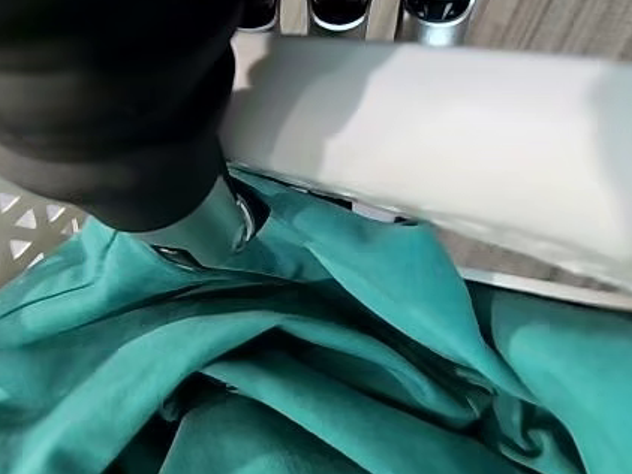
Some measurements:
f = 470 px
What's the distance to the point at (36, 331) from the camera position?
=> 5.1 in
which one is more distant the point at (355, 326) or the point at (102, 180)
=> the point at (355, 326)
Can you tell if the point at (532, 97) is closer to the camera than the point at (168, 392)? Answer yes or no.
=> yes
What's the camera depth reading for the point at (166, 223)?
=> 3.0 in
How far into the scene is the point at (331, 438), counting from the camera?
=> 4.3 in
